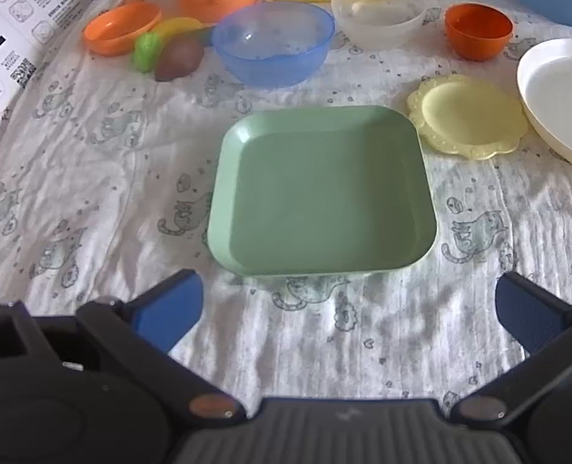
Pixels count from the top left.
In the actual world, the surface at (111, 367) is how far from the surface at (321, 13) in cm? 36.4 cm
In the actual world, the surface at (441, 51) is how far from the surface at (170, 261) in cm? 30.5 cm
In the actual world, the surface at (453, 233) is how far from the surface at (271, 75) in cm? 18.8 cm
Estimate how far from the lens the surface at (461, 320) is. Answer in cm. 24.8 cm
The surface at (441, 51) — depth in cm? 38.7 cm
